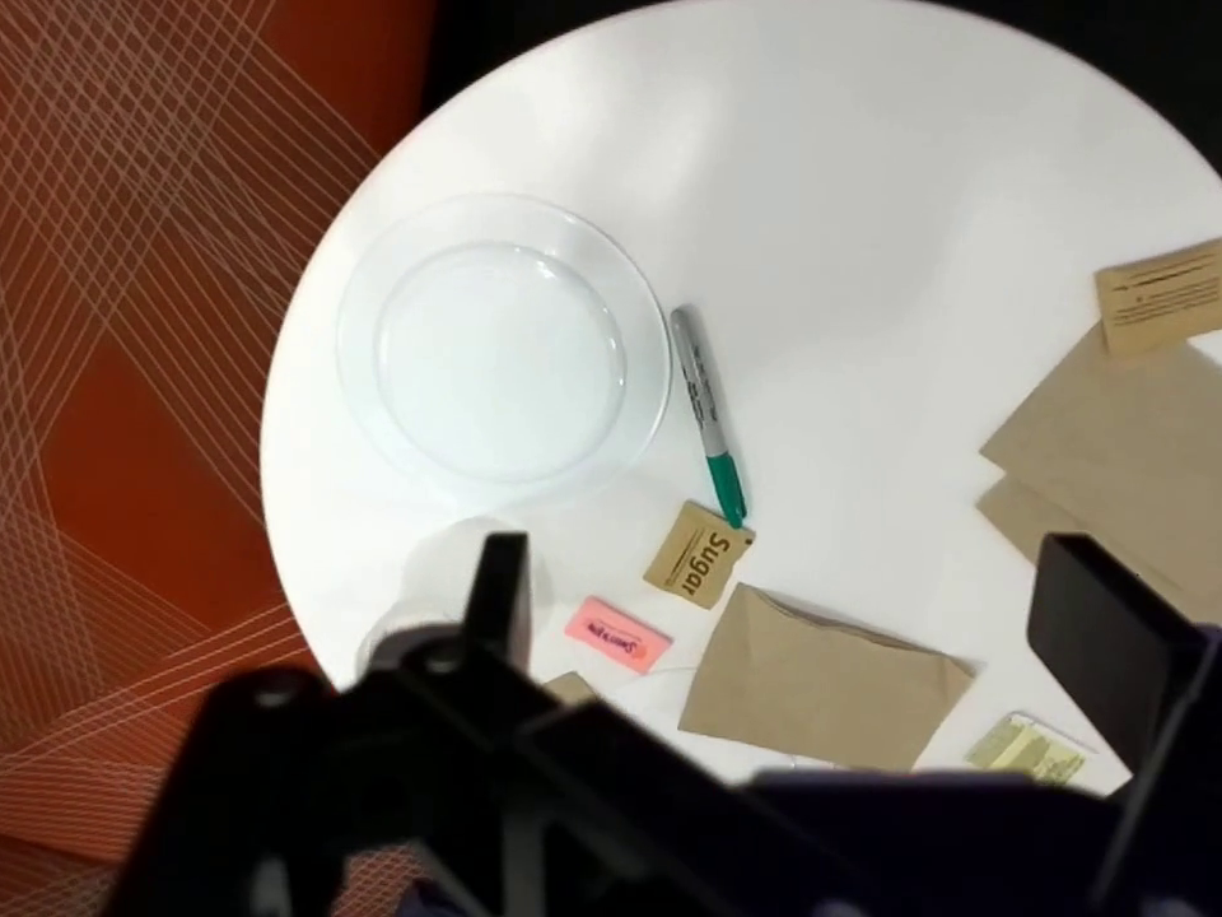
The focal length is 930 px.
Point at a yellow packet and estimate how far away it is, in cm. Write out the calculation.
Location: (1027, 750)
Opposite edges: (981, 736), (1091, 757)
Size in pixels = √((1091 − 981)² + (757 − 736)²) = 112 px
True size ≈ 7.4 cm
Distance = focal length × true size ÷ size in pixels = 930 × 7.4 ÷ 112 = 61.4 cm
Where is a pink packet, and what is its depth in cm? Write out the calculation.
Location: (618, 636)
Opposite edges: (575, 613), (658, 657)
Size in pixels = √((658 − 575)² + (657 − 613)²) = 94 px
True size ≈ 6.2 cm
Distance = focal length × true size ÷ size in pixels = 930 × 6.2 ÷ 94 = 61.3 cm
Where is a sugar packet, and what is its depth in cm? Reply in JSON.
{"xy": [696, 557], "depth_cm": 56.9}
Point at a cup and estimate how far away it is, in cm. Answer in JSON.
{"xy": [432, 576], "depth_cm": 57.6}
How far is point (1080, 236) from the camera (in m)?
0.465
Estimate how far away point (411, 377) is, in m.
0.524
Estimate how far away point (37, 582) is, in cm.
95.2
